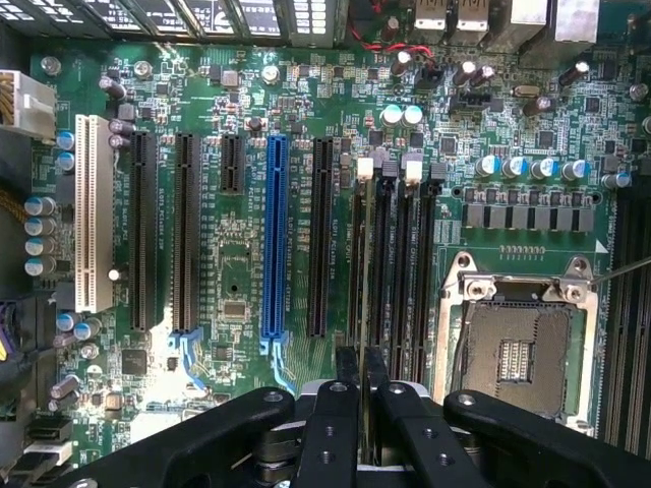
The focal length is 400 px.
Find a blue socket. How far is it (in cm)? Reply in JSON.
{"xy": [273, 239], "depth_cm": 18.0}
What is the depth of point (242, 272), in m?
0.186
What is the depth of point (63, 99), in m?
0.179
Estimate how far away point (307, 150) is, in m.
0.183
